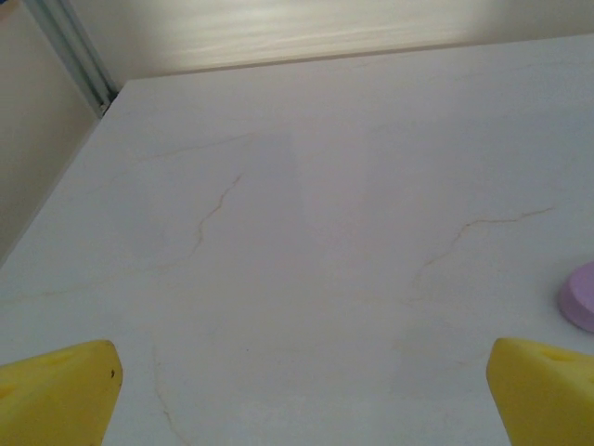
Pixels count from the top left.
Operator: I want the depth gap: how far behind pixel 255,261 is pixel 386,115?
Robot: approximately 0.100 m
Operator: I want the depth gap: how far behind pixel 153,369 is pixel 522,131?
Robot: approximately 0.102 m
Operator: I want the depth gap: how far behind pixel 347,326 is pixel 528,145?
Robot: approximately 0.088 m
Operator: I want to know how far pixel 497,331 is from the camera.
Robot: approximately 0.231 m
